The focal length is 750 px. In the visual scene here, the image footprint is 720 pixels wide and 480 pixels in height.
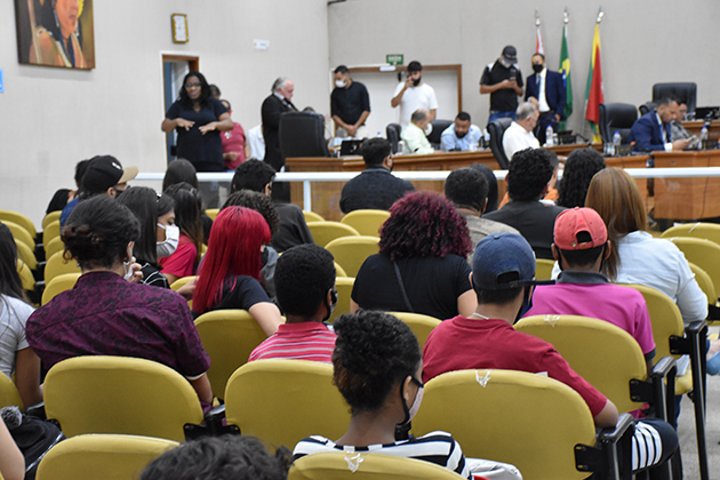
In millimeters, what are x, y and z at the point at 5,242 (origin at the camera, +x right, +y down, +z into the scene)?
(-1060, 9, 2236)

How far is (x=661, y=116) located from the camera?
7680 millimetres

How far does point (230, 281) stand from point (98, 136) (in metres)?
6.69

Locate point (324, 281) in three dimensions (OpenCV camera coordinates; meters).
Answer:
(-0.10, 0.11, 2.02)

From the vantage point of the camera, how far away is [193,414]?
1796 millimetres

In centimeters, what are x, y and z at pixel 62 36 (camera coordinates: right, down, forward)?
(-317, -217, 796)

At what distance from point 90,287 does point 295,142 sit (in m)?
5.14

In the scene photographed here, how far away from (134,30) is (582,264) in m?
7.94

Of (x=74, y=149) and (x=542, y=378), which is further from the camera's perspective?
(x=74, y=149)

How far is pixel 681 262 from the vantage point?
2.60 metres

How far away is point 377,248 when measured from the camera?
11.1ft

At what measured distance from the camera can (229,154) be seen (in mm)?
8820

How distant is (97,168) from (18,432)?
2.26 m

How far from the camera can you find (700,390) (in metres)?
2.55

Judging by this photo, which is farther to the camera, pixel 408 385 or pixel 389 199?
pixel 389 199

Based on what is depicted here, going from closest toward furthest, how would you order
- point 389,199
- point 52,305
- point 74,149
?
point 52,305
point 389,199
point 74,149

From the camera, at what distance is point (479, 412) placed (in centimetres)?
159

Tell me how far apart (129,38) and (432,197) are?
7.29 m

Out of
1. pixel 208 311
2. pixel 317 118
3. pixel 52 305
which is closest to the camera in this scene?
pixel 52 305

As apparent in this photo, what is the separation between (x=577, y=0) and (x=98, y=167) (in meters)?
9.39

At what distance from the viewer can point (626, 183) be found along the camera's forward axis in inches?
105

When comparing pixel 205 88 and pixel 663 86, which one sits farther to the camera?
pixel 663 86

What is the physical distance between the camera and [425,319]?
2.13 metres
